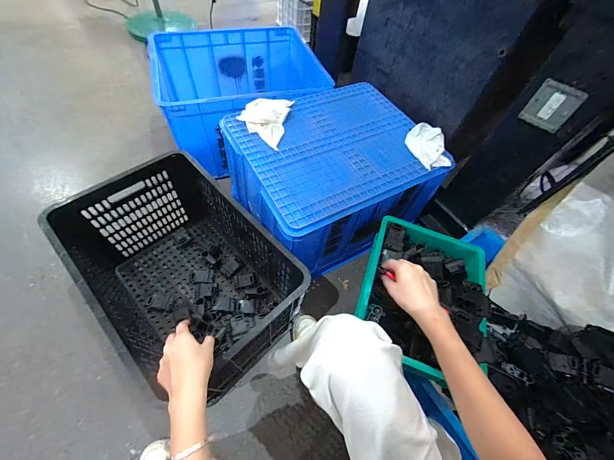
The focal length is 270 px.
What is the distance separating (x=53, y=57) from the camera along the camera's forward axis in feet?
4.844

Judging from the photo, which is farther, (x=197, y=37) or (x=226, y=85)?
(x=226, y=85)

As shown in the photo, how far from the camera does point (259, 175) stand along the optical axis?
686mm

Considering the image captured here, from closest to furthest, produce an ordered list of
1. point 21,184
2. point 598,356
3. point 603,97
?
point 603,97, point 598,356, point 21,184

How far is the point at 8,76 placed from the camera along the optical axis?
4.294 feet

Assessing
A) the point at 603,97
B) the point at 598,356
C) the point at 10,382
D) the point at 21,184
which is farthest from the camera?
the point at 21,184

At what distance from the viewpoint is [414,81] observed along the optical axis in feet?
2.820

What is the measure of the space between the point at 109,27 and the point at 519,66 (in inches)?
85.49

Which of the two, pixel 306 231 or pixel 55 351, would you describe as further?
pixel 55 351

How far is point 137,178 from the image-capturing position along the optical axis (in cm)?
73.3

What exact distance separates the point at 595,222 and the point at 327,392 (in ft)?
2.438

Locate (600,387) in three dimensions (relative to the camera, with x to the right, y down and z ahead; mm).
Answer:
(615, 330, 565)

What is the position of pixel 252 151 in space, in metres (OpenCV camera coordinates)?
(-0.148, -0.212, 0.732)

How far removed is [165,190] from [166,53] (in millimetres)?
636

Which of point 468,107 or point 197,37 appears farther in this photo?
point 197,37

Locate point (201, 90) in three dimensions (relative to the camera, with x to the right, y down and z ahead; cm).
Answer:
(-47.5, -62.9, 121.0)

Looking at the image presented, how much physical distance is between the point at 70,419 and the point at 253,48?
1.382 meters

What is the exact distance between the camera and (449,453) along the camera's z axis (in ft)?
1.305

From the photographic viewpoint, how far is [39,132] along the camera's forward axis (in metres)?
1.130

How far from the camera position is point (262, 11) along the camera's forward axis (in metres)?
1.775

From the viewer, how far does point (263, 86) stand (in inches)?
50.60

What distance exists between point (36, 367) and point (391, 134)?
117.7 centimetres

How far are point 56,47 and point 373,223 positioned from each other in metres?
2.081
